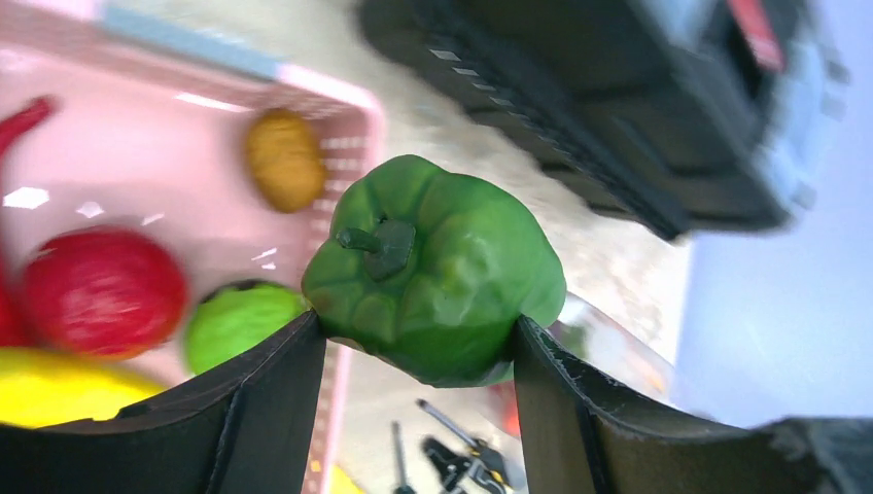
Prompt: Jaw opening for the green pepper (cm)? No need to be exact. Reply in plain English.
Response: Roughly 8 cm.

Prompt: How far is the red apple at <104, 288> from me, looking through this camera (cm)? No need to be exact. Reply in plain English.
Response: Somewhere near 22 cm.

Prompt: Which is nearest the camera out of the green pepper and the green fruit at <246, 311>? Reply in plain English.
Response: It looks like the green pepper is nearer.

